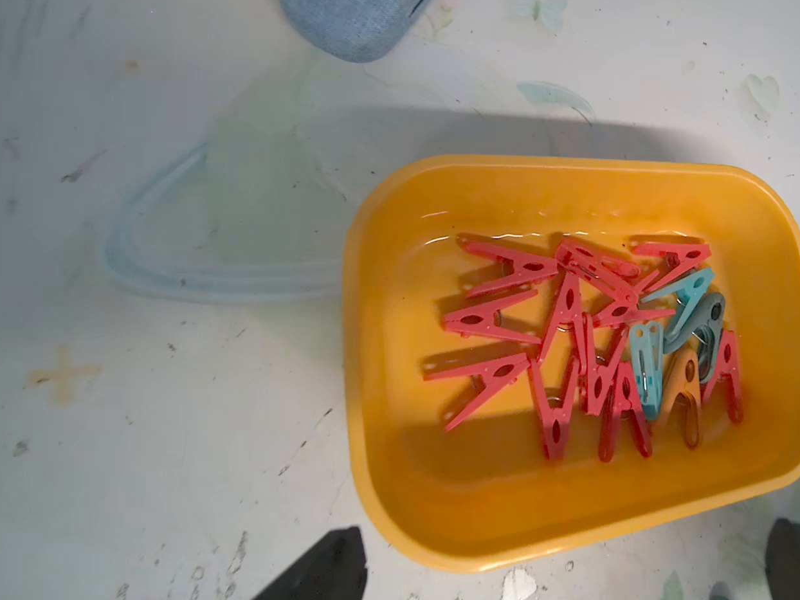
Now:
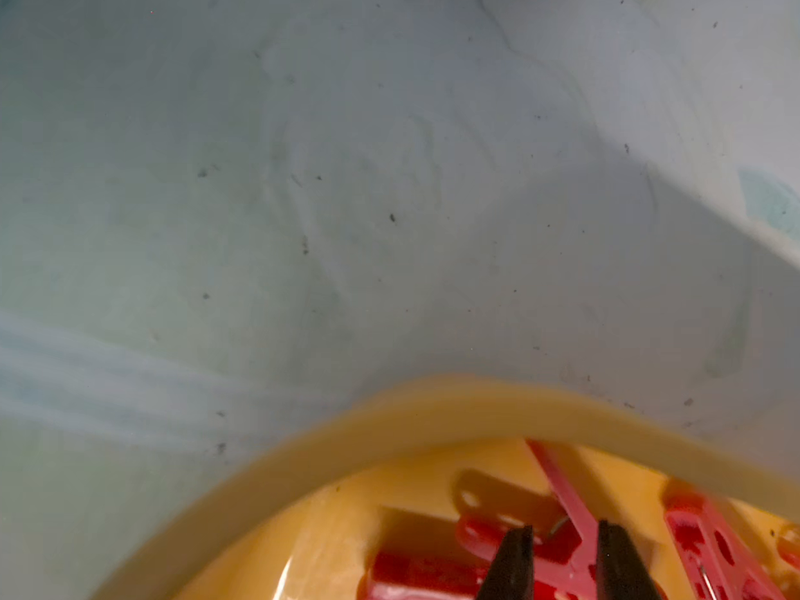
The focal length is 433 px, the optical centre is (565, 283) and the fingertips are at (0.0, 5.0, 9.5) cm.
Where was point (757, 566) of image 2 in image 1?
[621, 260]
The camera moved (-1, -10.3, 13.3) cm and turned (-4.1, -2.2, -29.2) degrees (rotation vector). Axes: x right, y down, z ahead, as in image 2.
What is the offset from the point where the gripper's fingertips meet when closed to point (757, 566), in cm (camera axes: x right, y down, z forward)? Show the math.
Match in image 1: (621, 260)
Lens distortion: small
Corrected for the turn = (621, 260) rotated by (4.1, 2.2, 29.2) degrees = (649, 265)
Disparity in y = 265 - 566 = -301 px
Pixels from centre = 265 - 283 = -18 px
Depth = (focal length · move down - pixels from centre · move ahead) / disparity = (433 · (-10.3) - (-18) · 13.3) / (-301) = (-4459.9 - (-239.4)) / (-301) = -4220.5 / (-301) = 14.0 cm
Right of the camera ≈ 6.2 cm
Down from the camera ≈ 8.5 cm
From the fingertips = (right, down, depth) - fingertips = (6.2, 8.5, 14.0) - (0.0, 5.0, 9.5) = (6.2, 3.5, 4.5) cm
Between the fingers? no
